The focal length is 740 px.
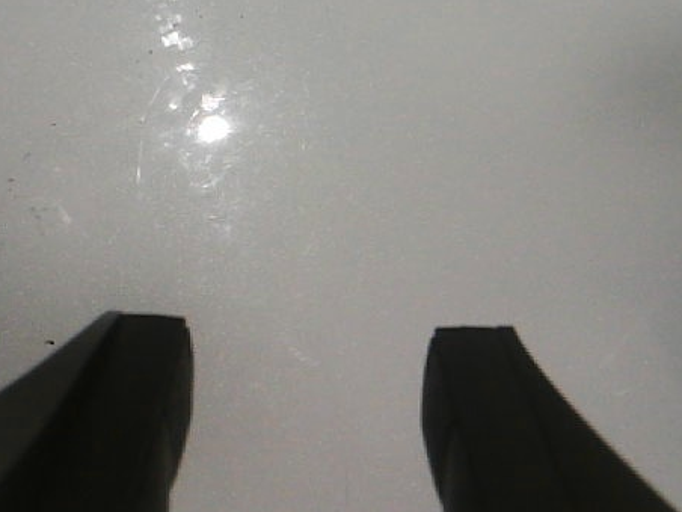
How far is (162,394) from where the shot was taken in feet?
0.316

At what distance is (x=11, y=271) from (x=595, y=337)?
229mm

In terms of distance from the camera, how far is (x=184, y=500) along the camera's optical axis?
0.865ft

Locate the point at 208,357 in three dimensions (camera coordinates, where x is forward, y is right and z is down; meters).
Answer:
(0.281, -0.050, 0.038)

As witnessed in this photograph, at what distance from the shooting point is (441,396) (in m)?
0.102

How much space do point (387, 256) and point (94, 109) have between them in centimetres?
14.0

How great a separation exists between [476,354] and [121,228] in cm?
21.8

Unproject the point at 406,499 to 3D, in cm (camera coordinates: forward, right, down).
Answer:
(27.1, 2.3, 8.6)

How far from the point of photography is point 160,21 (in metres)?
0.331

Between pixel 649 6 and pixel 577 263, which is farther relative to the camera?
pixel 649 6

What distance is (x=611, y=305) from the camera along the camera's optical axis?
0.999 ft

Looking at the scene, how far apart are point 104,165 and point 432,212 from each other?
0.138 meters

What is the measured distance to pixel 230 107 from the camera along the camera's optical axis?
0.319 meters

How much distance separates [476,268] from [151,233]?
0.132m

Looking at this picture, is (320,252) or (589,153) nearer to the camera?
(320,252)

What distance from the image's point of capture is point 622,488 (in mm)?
82

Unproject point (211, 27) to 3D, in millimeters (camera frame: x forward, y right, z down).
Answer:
(333, -59, -105)

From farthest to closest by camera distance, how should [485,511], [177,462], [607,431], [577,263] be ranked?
[577,263] → [607,431] → [177,462] → [485,511]

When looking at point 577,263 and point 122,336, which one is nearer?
point 122,336

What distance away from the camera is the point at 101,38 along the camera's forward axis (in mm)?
326

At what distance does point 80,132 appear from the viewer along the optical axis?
30.8cm

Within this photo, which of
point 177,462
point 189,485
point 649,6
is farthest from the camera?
point 649,6
